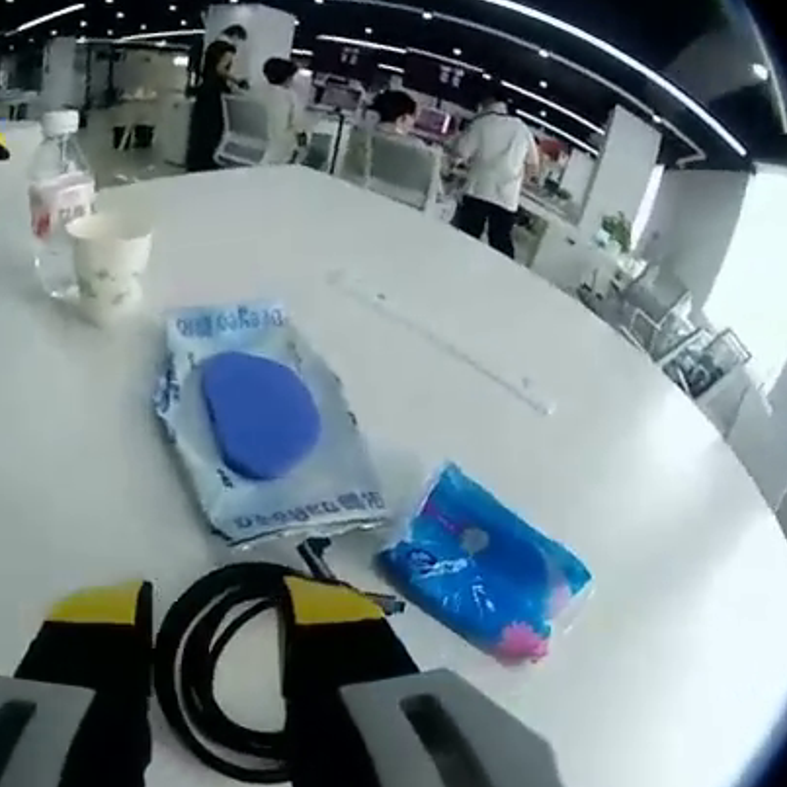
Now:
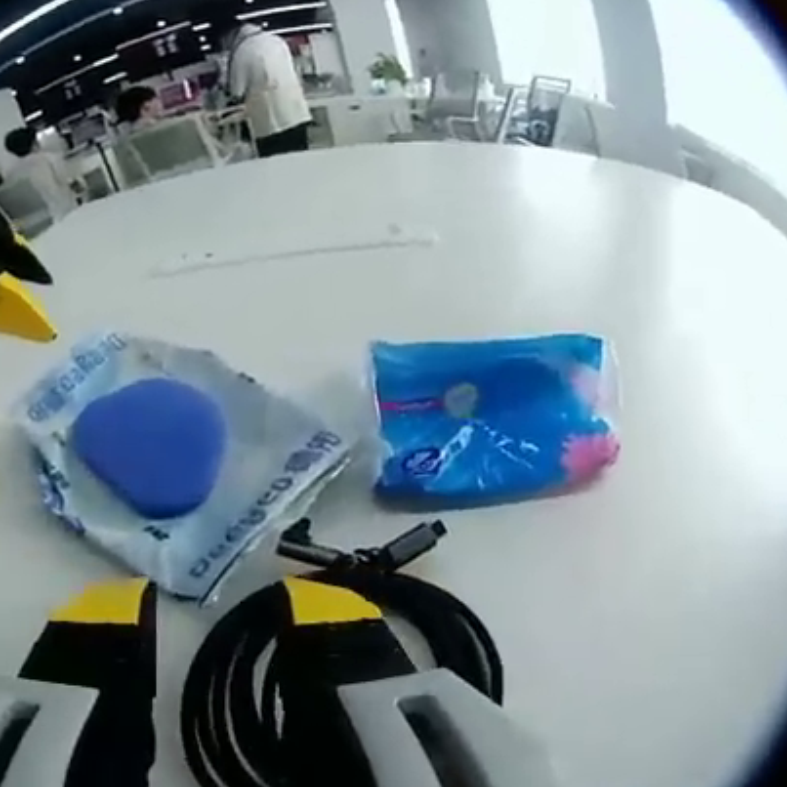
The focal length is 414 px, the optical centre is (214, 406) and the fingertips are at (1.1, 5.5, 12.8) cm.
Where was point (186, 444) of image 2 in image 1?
[282, 432]
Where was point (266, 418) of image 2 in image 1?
[347, 456]
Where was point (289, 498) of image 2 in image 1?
[328, 520]
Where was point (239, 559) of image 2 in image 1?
[273, 535]
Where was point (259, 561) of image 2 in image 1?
[283, 546]
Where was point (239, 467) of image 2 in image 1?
[308, 475]
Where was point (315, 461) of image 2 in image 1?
[359, 508]
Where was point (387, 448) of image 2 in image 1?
[407, 534]
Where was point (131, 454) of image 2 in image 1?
[240, 410]
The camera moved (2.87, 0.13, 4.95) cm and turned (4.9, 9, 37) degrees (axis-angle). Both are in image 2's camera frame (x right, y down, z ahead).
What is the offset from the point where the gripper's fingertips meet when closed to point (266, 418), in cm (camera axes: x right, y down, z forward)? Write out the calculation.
In image 1: (347, 456)
Lens distortion: too large to triangulate
Estimated depth ~ 20.8 cm
Right of the camera = (x - centre x) * depth / focal length = (266 - 214) * 20.8 / 414 = 2.6 cm
Down from the camera = (y - centre y) * depth / focal length = (418 - 406) * 20.8 / 414 = 0.6 cm
Offset = (right, down, depth) - fingertips = (2.6, 0.6, 20.8) - (1.1, 5.5, 12.8) = (1.5, -4.9, 8.0) cm
Between the fingers? no
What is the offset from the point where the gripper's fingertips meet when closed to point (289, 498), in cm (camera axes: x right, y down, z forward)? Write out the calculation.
In image 1: (328, 520)
Lens distortion: too large to triangulate
Estimated depth ~ 16.0 cm
Right of the camera ~ 3.0 cm
Down from the camera ~ 3.7 cm
Offset = (right, down, depth) - fingertips = (3.0, 3.7, 16.0) - (1.1, 5.5, 12.8) = (1.9, -1.8, 3.2) cm
Between the fingers? no
